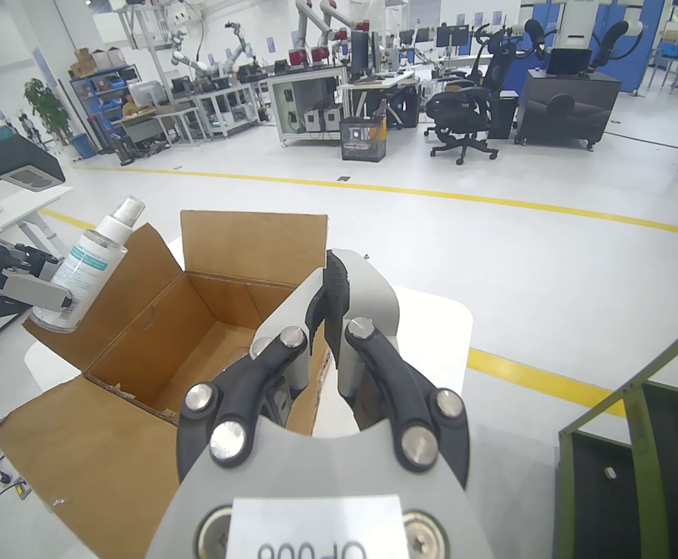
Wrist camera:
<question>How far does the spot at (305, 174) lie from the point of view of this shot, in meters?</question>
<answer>Roughly 2.775 meters.</answer>
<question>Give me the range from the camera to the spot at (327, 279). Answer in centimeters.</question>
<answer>Roughly 12.0 centimeters.</answer>
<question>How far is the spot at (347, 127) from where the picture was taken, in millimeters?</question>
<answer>Roughly 2749 millimeters.</answer>
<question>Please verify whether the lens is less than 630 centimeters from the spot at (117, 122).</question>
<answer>Yes.</answer>
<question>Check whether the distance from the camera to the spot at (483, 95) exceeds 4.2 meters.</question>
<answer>No.</answer>
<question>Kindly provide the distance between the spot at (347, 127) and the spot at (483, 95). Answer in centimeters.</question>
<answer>Roughly 137.8 centimeters.</answer>
